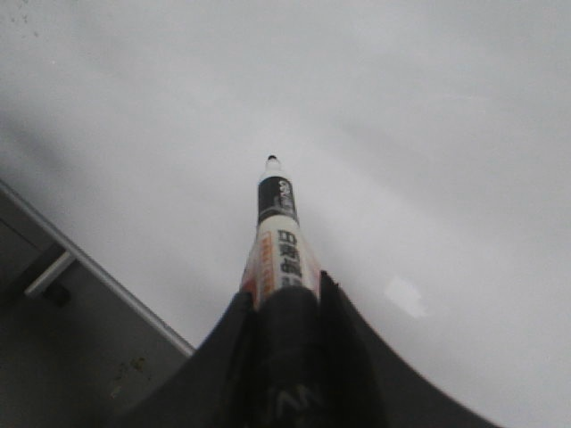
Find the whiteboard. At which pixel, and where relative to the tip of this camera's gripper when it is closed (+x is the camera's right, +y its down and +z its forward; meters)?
[401,135], offset (0.065, -0.071, 0.136)

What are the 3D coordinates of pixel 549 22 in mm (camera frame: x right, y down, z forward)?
(117, -80, 194)

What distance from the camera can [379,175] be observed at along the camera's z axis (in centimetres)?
27.0

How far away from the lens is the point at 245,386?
0.08m

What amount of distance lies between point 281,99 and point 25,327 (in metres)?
1.22

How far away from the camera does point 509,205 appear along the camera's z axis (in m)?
0.23

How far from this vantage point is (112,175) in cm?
42.7

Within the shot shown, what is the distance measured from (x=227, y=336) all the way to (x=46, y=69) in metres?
0.43

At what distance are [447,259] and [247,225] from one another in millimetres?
155

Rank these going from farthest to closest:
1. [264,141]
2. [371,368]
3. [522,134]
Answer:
[264,141], [522,134], [371,368]

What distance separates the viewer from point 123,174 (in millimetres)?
418

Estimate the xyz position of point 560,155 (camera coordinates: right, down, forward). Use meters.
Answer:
(0.131, -0.023, 0.210)

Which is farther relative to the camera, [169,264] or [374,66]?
[169,264]

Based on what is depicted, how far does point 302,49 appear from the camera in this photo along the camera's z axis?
272mm

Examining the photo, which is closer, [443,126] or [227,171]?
[443,126]

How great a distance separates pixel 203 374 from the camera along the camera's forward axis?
7.6 centimetres

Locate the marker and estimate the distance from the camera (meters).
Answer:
(277,232), 0.147 meters

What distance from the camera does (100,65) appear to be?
0.39 m

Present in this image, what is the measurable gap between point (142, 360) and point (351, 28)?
1112 millimetres
